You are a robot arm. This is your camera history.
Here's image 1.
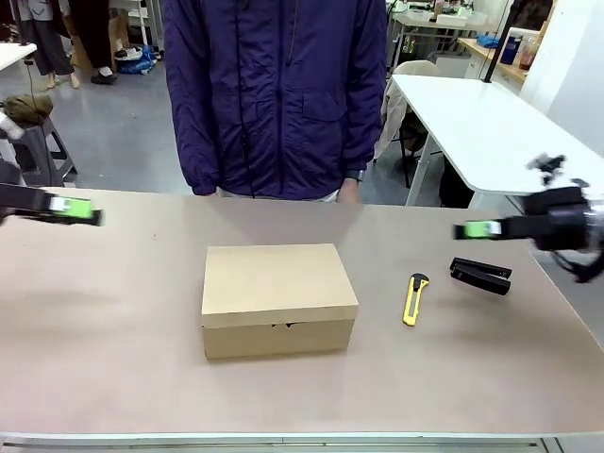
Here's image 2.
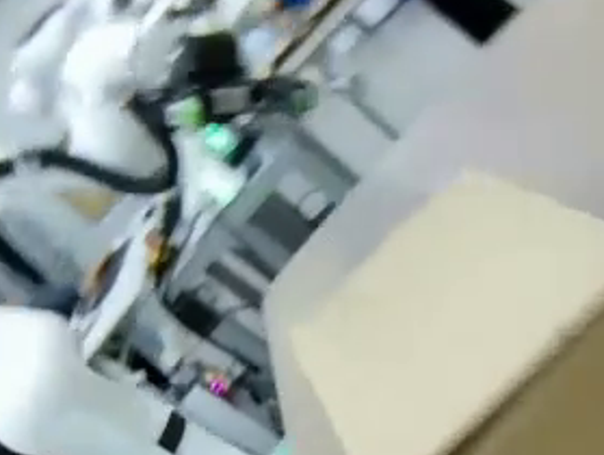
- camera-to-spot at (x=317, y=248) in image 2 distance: 39.8in.
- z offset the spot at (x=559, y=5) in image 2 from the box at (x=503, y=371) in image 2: 21.1in.
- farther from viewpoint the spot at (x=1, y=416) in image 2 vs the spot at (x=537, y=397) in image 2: The spot at (x=1, y=416) in image 2.
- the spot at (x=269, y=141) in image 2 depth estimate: 96.4in.
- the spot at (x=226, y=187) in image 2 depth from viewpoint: 89.5in.
